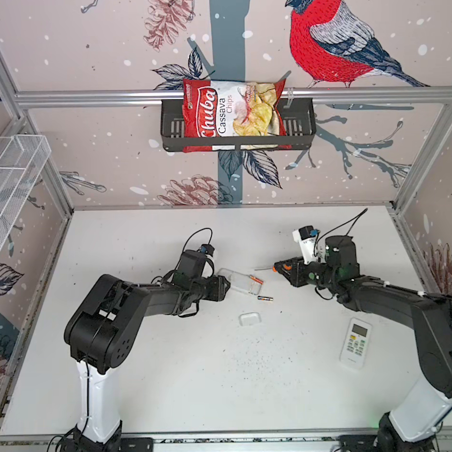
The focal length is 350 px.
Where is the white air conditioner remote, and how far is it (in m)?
(355, 345), 0.894 m
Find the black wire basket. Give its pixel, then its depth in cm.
(300, 118), 96.1 cm
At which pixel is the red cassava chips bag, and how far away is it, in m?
(211, 109), 0.884 m
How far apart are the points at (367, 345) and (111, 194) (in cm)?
94.2
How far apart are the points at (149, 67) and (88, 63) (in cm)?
15.6
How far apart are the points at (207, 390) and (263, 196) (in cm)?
68.9
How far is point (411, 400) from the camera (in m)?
0.596
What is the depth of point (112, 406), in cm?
62.8
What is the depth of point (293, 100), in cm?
92.6
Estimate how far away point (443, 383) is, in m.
0.487
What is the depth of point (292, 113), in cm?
93.5
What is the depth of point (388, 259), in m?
1.090
